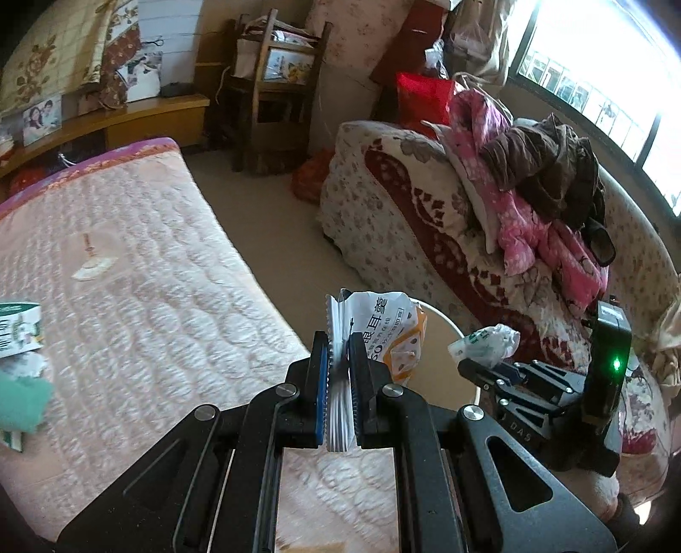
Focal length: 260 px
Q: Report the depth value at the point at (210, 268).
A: 10.8 inches.
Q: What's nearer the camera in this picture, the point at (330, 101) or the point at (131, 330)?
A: The point at (131, 330).
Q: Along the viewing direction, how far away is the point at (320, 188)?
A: 45.3 inches.
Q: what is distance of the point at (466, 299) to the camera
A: 22.5 inches.
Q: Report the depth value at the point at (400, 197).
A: 25.7 inches.
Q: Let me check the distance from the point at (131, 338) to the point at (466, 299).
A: 24.9 inches.
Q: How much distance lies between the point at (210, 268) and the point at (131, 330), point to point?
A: 4.6 inches.
